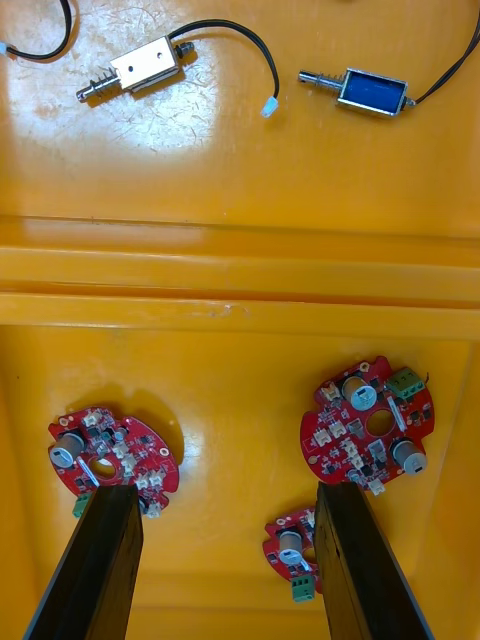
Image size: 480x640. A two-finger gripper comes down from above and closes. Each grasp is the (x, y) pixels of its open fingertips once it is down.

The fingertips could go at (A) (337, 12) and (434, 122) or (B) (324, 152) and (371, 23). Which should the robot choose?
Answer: B

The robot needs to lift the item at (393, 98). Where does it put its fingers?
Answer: [[336, 131], [358, 50]]

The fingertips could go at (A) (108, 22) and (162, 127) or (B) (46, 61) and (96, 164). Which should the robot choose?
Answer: A

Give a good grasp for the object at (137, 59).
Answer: [[113, 40], [144, 115]]

